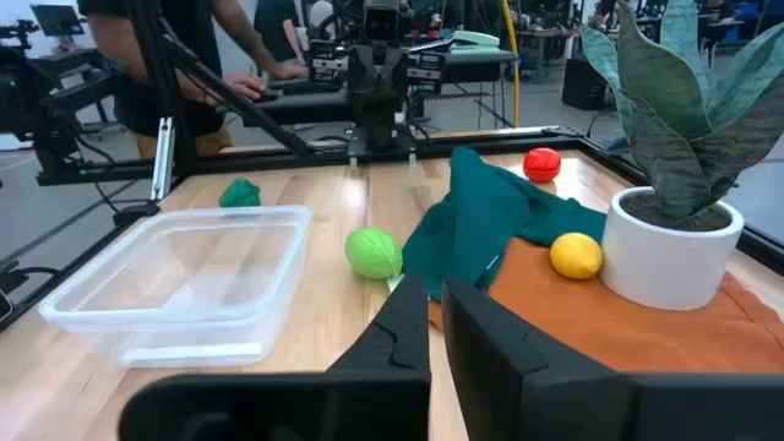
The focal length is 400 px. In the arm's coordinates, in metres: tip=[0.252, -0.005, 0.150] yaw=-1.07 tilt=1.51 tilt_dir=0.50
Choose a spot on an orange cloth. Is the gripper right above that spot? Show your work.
Orange cloth: pixel (723, 338)
Going straight down, the gripper lands: below the picture
Error right in the picture ≈ 0.236 m
Error up in the picture ≈ 0.144 m
Picture right, in the arm's axes = (cos(yaw), sin(yaw)) = (cos(-1.07), sin(-1.07)) = (0.480, -0.877)
Picture up, in the arm's axes = (-sin(yaw), cos(yaw)) = (0.877, 0.480)
Move = error right × picture right + error up × picture up = 0.236 × (0.480, -0.877) + 0.144 × (0.877, 0.480) = (0.240, -0.138) m
New position = tip + move = (0.252, -0.005) + (0.240, -0.138) = (0.492, -0.143) m
Length of the move = √(0.240² + (-0.138)²) = 0.277 m
Lined up (within 0.02 m)? 0.277 ≥ 0.02, so no
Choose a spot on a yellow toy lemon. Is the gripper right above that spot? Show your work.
Yellow toy lemon: pixel (576, 251)
Going straight down, the gripper lands: below the picture
Error right in the picture ≈ 0.156 m
Error up in the picture ≈ 0.231 m
Picture right, in the arm's axes = (cos(yaw), sin(yaw)) = (cos(-1.07), sin(-1.07)) = (0.480, -0.877)
Picture up, in the arm's axes = (-sin(yaw), cos(yaw)) = (0.877, 0.480)
Move = error right × picture right + error up × picture up = 0.156 × (0.480, -0.877) + 0.231 × (0.877, 0.480) = (0.277, -0.026) m
New position = tip + move = (0.252, -0.005) + (0.277, -0.026) = (0.529, -0.031) m
Length of the move = √(0.277² + (-0.026)²) = 0.278 m
Lined up (within 0.02 m)? 0.278 ≥ 0.02, so no
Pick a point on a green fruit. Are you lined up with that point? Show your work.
Green fruit: pixel (374, 255)
Going straight down, the gripper lands: below the picture
Error right in the picture ≈ -0.031 m
Error up in the picture ≈ 0.241 m
Picture right, in the arm's axes = (cos(yaw), sin(yaw)) = (cos(-1.07), sin(-1.07)) = (0.480, -0.877)
Picture up, in the arm's axes = (-sin(yaw), cos(yaw)) = (0.877, 0.480)
Move = error right × picture right + error up × picture up = -0.031 × (0.480, -0.877) + 0.241 × (0.877, 0.480) = (0.196, 0.143) m
New position = tip + move = (0.252, -0.005) + (0.196, 0.143) = (0.448, 0.138) m
Length of the move = √(0.196² + 0.143²) = 0.243 m
Lined up (within 0.02 m)? 0.243 ≥ 0.02, so no
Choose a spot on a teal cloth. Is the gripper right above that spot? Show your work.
Teal cloth: pixel (494, 208)
Going straight down, the gripper lands: below the picture
Error right in the picture ≈ 0.104 m
Error up in the picture ≈ 0.332 m
Picture right, in the arm's axes = (cos(yaw), sin(yaw)) = (cos(-1.07), sin(-1.07)) = (0.480, -0.877)
Picture up, in the arm's axes = (-sin(yaw), cos(yaw)) = (0.877, 0.480)
Move = error right × picture right + error up × picture up = 0.104 × (0.480, -0.877) + 0.332 × (0.877, 0.480) = (0.341, 0.068) m
New position = tip + move = (0.252, -0.005) + (0.341, 0.068) = (0.593, 0.063) m
Length of the move = √(0.341² + 0.068²) = 0.348 m
Lined up (within 0.02 m)? 0.348 ≥ 0.02, so no
